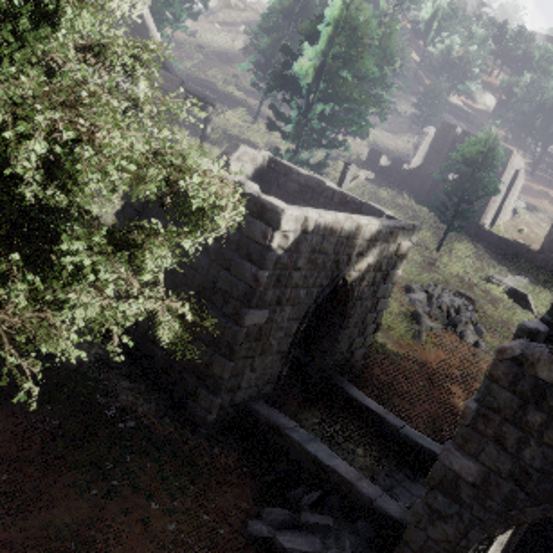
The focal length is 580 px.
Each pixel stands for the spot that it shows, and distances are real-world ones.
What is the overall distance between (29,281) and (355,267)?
8578mm

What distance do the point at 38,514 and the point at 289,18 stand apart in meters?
41.1

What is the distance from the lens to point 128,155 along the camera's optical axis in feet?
22.5

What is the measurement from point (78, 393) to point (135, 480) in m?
2.19

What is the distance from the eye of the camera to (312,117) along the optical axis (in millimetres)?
28108

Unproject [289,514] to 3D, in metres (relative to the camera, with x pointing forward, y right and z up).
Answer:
(11.11, 0.28, -4.67)

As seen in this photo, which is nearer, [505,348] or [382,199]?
[505,348]

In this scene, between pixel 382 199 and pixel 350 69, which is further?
pixel 382 199

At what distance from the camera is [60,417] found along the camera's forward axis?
445 inches

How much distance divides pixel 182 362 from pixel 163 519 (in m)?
3.63

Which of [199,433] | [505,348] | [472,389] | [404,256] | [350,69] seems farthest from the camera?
[350,69]

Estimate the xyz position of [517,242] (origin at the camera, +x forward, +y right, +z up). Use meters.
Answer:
(44.08, 19.31, 2.72)

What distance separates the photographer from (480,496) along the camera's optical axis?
8.55 meters

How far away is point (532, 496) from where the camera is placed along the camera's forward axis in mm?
8033

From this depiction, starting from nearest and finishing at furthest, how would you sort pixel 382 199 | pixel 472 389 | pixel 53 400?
pixel 53 400 → pixel 472 389 → pixel 382 199

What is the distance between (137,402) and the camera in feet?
41.3

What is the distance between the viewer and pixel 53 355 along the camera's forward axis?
1282 cm

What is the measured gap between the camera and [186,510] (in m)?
10.4

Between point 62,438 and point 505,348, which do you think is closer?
point 505,348

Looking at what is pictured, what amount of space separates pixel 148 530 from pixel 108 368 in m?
4.44

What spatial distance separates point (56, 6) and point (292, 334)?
803 centimetres

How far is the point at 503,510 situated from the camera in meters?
8.31

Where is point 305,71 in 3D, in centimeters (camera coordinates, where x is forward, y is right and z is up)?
(2590, 139, 896)
